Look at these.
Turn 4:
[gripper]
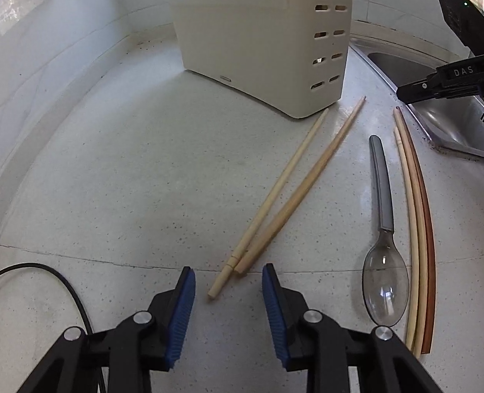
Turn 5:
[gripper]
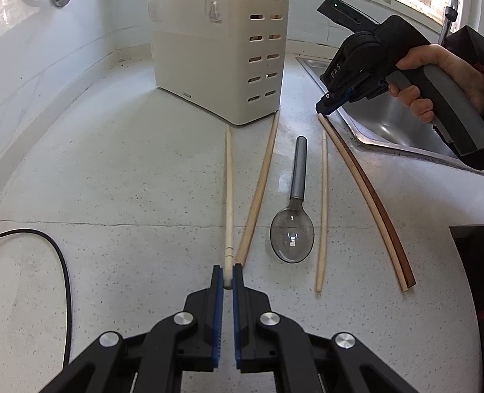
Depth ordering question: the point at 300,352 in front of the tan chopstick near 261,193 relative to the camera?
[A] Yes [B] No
[A]

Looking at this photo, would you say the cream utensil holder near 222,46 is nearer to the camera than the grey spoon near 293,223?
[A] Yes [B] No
[B]

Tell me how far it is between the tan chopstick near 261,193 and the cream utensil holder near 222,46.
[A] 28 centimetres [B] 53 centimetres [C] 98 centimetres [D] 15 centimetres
[D]

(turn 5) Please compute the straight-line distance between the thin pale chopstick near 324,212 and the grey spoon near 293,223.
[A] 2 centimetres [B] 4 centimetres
[B]

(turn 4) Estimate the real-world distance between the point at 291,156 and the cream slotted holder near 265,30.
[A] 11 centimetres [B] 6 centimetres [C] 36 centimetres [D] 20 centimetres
[A]

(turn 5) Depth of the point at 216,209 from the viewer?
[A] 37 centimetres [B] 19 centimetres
[B]

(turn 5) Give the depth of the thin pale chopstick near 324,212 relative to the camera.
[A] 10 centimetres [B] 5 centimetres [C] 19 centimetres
[C]

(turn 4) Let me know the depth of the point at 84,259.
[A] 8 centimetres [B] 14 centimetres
[B]

